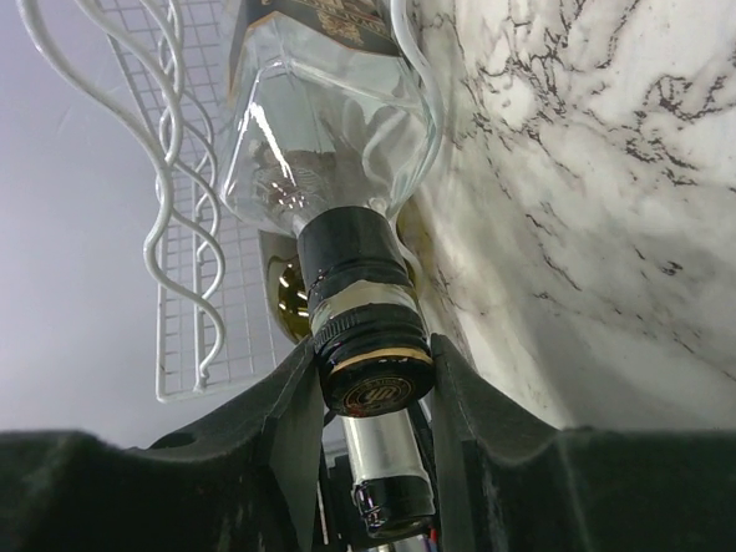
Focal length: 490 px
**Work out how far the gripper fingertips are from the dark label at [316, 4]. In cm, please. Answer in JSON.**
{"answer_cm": 12.3}

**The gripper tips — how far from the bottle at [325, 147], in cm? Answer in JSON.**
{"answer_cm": 6.6}

